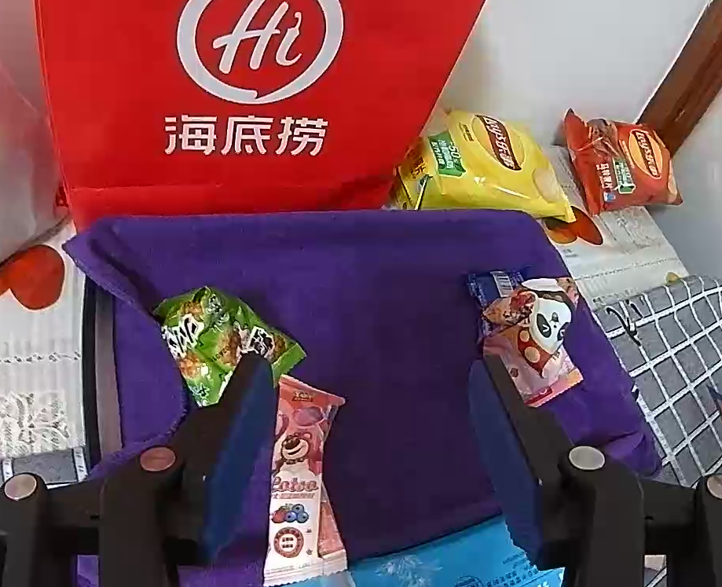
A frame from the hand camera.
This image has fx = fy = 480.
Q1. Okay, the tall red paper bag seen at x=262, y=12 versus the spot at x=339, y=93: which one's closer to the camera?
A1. It looks like the tall red paper bag seen at x=262, y=12 is nearer.

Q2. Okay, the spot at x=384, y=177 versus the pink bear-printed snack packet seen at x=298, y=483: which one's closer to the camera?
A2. It looks like the pink bear-printed snack packet seen at x=298, y=483 is nearer.

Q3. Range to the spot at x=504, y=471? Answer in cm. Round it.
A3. I'd say 9 cm.

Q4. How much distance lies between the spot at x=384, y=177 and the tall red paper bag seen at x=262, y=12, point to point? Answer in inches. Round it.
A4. roughly 6 in

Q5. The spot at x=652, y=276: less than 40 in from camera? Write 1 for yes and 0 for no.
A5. 1

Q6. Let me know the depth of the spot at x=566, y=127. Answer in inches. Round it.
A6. Looks like 19 in.

